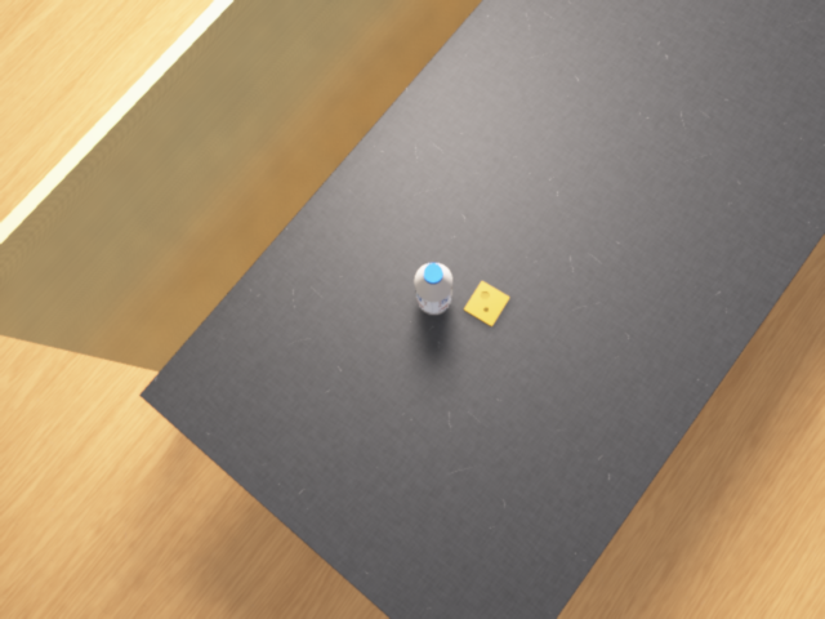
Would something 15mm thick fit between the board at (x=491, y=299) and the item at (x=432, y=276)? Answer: Yes.
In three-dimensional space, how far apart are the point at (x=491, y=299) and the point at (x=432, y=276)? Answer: About 187mm.
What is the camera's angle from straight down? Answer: About 13°.
